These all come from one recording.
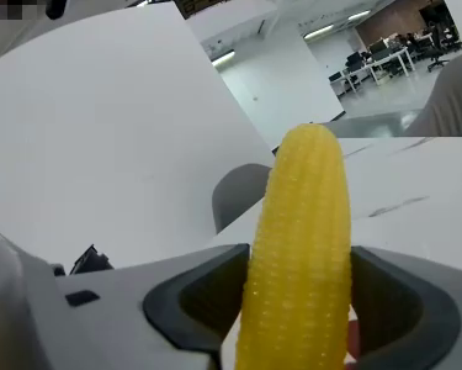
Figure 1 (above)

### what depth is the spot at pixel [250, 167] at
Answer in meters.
approximately 0.82m

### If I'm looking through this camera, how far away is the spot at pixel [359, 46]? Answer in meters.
approximately 3.66m

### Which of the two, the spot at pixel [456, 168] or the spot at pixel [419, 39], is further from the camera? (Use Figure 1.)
the spot at pixel [419, 39]

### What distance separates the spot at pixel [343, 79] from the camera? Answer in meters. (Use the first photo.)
approximately 4.08m

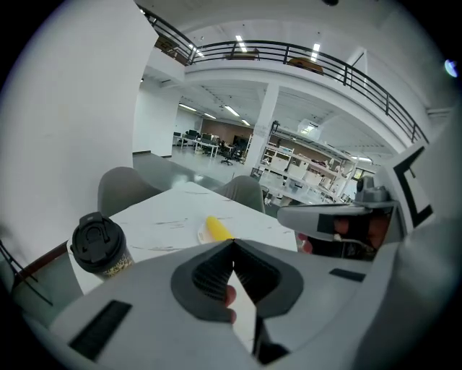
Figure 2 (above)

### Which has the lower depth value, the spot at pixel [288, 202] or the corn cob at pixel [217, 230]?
the corn cob at pixel [217, 230]

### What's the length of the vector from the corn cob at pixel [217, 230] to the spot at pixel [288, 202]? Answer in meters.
approximately 2.65m

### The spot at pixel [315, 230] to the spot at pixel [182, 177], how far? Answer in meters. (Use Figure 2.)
approximately 2.84m

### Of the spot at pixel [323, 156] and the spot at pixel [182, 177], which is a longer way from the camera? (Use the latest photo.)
the spot at pixel [323, 156]

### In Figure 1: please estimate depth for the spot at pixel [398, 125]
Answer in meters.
approximately 1.63m

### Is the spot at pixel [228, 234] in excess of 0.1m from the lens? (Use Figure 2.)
yes

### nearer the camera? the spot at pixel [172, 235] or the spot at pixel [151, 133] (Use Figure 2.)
the spot at pixel [172, 235]

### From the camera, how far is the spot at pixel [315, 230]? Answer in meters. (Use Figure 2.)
approximately 0.08m

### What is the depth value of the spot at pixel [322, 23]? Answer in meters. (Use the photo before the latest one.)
approximately 3.56m

